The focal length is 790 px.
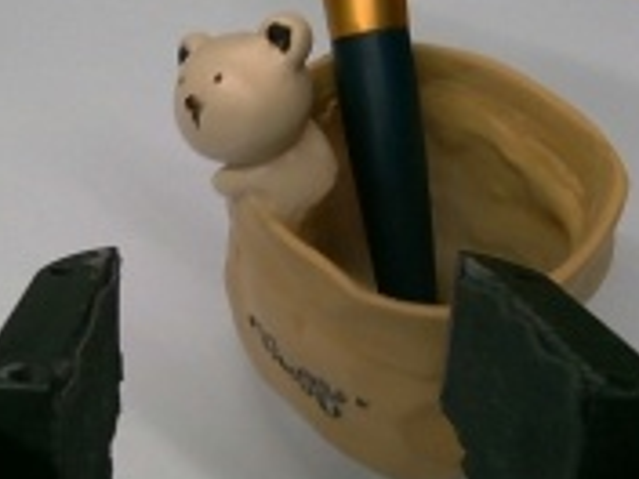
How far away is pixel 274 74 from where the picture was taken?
0.466 feet

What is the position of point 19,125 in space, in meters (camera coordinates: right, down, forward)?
(-0.116, -0.045, 0.294)

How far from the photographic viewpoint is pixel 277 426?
0.208 m

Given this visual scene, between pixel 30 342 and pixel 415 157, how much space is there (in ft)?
0.363

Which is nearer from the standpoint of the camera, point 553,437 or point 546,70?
point 553,437

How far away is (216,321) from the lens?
0.754ft

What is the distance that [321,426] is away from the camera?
0.192m

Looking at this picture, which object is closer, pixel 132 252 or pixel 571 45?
pixel 132 252

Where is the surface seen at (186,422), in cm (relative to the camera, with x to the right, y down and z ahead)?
(-3.6, 5.0, 21.0)

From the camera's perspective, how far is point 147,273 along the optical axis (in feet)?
0.797

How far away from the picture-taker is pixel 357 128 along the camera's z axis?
0.557 ft

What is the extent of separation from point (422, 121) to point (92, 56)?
190 mm

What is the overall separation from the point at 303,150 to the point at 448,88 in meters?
0.046

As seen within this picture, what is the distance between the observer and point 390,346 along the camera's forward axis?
0.148 m

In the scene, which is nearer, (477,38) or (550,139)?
(550,139)

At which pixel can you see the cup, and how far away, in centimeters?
(419, 313), 13.9 centimeters

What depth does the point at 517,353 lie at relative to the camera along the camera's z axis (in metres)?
0.086

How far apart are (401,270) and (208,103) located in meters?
0.058
